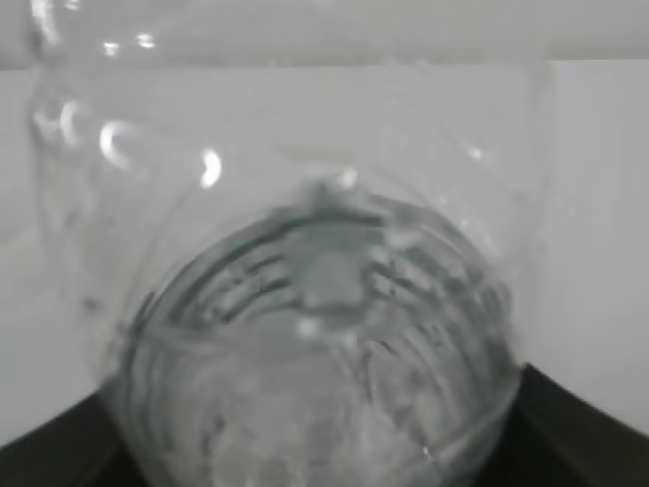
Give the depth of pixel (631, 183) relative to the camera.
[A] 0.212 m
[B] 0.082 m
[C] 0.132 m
A
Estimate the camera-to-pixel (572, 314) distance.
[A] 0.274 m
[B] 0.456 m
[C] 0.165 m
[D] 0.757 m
C
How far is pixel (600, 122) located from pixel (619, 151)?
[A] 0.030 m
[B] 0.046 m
A
